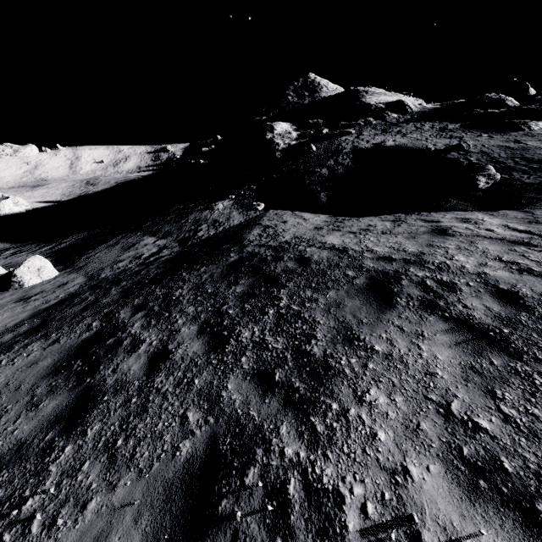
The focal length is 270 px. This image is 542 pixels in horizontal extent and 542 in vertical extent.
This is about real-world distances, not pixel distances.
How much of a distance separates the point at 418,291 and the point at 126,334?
5682 mm

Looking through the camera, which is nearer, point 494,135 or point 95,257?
point 95,257

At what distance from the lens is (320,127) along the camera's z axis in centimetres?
2967

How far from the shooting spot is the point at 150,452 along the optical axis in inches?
121

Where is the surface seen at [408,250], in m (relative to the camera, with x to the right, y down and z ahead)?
(3.35, -0.51, 6.60)

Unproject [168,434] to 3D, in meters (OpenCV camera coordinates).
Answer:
(-1.22, 1.95, 3.24)

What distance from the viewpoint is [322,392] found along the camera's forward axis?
3.33m

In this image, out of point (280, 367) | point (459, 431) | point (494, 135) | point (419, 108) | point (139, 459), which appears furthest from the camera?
point (419, 108)

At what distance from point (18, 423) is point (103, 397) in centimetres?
119

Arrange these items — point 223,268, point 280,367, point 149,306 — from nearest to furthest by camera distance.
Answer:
point 280,367 < point 149,306 < point 223,268

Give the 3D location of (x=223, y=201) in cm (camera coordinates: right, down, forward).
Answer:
(-315, -468, 1816)

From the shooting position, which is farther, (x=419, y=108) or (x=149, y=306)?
(x=419, y=108)

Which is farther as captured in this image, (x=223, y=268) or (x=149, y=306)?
(x=223, y=268)

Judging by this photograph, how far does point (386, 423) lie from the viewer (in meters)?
2.91

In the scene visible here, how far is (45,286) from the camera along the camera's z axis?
10383 millimetres

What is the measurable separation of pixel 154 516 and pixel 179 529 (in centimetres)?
31

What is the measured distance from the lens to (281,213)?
14469 mm

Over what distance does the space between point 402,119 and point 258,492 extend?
106 ft

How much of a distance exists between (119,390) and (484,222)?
1020 centimetres

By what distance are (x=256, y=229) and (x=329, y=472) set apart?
9.61 meters

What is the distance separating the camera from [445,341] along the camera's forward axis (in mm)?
3785

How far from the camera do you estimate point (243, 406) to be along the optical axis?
11.1ft

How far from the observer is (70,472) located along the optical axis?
3.04 meters
